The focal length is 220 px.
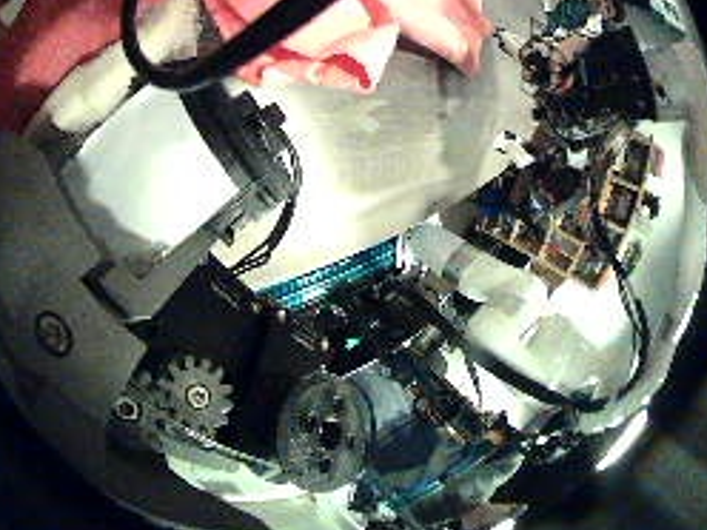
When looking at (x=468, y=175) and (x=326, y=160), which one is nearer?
(x=326, y=160)

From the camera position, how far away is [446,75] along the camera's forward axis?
213 mm

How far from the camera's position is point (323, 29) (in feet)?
0.376

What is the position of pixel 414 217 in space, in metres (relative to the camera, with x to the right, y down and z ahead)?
(0.103, -0.074, 0.353)

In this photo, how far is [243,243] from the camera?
228 mm

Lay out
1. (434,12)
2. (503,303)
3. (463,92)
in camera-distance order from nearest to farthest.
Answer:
1. (434,12)
2. (463,92)
3. (503,303)

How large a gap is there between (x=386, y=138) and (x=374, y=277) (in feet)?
1.215

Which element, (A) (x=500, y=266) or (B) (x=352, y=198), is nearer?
(B) (x=352, y=198)

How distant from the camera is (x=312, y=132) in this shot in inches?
7.28

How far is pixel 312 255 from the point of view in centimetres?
28.9

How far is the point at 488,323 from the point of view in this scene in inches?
13.29

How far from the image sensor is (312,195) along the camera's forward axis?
0.761 feet

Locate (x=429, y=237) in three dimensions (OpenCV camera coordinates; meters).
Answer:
(0.163, -0.052, 0.462)

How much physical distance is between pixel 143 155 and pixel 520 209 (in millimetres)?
1946

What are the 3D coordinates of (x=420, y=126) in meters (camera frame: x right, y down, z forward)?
(0.098, -0.181, 0.247)

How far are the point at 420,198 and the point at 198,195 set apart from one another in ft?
1.015

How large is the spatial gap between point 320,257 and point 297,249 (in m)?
0.039

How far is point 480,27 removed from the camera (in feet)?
0.558

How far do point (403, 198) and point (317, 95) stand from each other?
0.196m

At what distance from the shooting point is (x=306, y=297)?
46.6 centimetres

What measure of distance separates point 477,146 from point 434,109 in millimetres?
160

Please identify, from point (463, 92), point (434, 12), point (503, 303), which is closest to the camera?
point (434, 12)

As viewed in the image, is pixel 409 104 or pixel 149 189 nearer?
pixel 149 189
